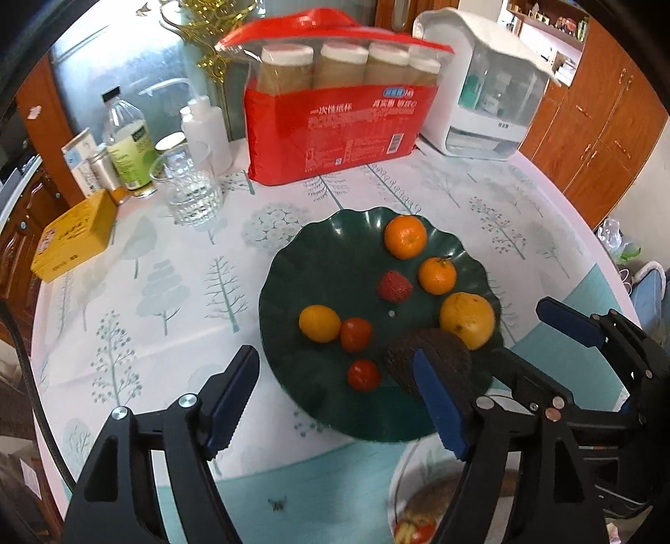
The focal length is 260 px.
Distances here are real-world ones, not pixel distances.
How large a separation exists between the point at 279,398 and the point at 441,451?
0.16 meters

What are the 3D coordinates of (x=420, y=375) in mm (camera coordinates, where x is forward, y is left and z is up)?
(106, -39, -41)

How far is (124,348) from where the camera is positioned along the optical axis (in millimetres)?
207

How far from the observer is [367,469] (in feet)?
0.58

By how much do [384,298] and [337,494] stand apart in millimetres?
186

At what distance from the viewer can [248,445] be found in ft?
0.59

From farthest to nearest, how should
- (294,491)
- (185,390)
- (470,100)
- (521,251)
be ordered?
(470,100)
(521,251)
(185,390)
(294,491)

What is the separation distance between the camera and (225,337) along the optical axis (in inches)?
9.00

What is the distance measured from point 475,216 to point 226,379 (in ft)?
1.26

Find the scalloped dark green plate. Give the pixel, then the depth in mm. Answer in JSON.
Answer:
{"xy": [317, 251], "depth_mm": 266}

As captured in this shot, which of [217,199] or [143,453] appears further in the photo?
[217,199]

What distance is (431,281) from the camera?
0.798 feet

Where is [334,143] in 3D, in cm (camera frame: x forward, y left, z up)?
(30.5, -0.1, 18.5)

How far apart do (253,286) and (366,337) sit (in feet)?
0.41

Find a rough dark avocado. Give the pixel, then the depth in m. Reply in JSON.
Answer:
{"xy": [403, 353], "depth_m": 0.184}

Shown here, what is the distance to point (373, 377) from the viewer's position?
197mm

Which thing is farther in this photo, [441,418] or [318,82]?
[318,82]

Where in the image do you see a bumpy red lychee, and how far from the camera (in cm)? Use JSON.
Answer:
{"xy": [394, 286], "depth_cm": 22.8}

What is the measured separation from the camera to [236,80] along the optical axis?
1.081ft

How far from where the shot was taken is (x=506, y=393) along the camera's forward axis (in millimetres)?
213
